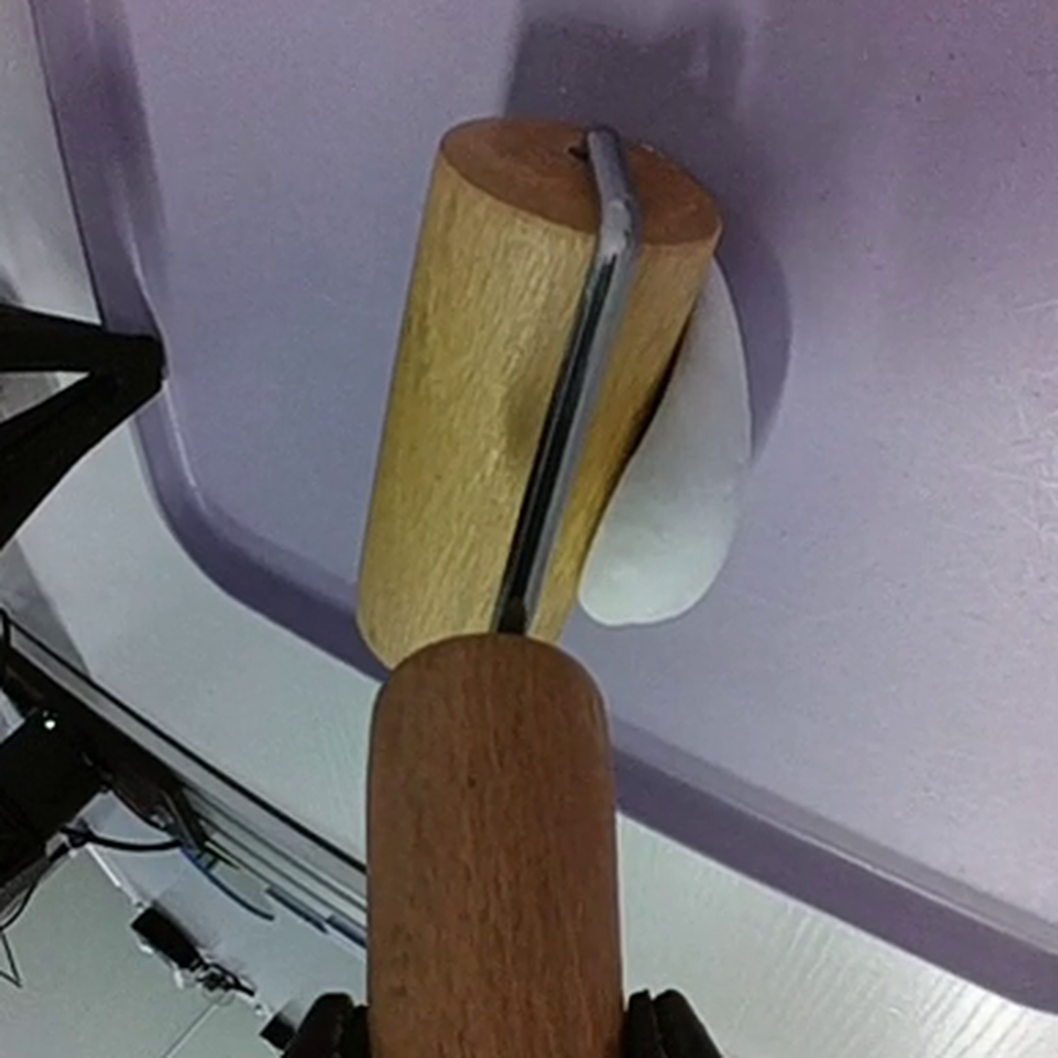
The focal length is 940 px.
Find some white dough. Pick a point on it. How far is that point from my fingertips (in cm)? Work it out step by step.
Where the fingertips would meet: pixel (542, 1026), depth ≈ 9.4 cm
White dough: pixel (665, 537), depth ≈ 13.2 cm
Ahead = object depth − fingertip depth = 13.2 − 9.4 = 3.8 cm
Right of the fingertips ≈ 1.8 cm
Down from the fingertips ≈ -5.4 cm
Total distance = √(ahead² + right² + down²) = √(3.8² + 1.8² + (-5.4)²) = 6.8 cm
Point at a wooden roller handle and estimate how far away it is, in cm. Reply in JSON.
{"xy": [496, 892], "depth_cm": 8.1}
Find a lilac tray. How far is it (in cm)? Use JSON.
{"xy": [1037, 687], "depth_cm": 13.4}
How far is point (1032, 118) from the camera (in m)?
0.09
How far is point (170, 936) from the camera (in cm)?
81.7
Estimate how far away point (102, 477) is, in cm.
27.0
